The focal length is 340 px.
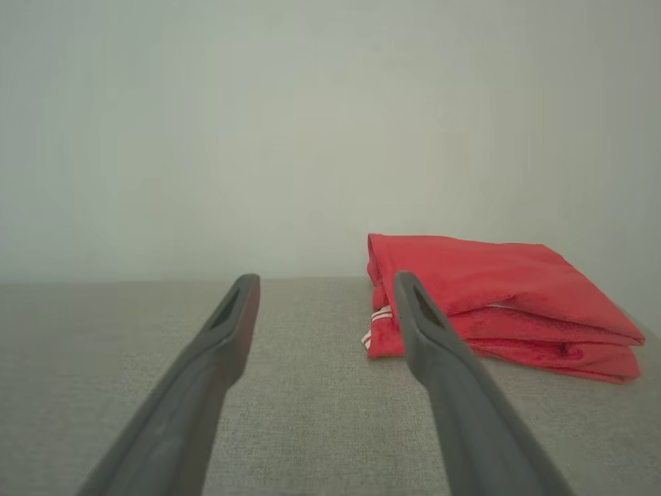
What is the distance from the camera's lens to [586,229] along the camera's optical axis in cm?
55.8

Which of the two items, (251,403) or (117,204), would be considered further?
(117,204)

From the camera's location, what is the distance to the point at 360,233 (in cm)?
57.5

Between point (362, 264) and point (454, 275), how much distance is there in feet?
0.963

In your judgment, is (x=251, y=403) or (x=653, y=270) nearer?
(x=251, y=403)

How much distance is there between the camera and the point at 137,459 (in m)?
0.052

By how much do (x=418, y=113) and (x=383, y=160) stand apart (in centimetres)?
8.2

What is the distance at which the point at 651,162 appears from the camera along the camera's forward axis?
512 millimetres

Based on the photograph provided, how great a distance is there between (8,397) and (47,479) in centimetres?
9.9

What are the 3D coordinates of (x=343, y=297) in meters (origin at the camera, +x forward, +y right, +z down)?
(0.384, 0.015, 0.057)

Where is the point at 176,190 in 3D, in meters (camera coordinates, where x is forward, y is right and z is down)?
(0.557, -0.247, -0.092)

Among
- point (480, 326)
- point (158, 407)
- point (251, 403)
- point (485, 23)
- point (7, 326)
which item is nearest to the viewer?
point (158, 407)

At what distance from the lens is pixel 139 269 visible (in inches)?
23.87

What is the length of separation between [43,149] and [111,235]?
161mm

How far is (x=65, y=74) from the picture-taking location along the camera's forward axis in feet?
1.649

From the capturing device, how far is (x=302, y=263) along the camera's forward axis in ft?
1.956

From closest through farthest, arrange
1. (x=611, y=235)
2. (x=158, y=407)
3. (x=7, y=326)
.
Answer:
1. (x=158, y=407)
2. (x=7, y=326)
3. (x=611, y=235)

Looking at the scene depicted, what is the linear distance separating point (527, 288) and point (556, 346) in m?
0.057

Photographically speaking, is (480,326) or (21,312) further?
(21,312)

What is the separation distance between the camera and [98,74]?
502mm

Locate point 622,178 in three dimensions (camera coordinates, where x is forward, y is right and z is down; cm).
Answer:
(52.3, 46.4, -11.2)

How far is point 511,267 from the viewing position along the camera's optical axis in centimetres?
31.3

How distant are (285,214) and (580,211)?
0.487 meters
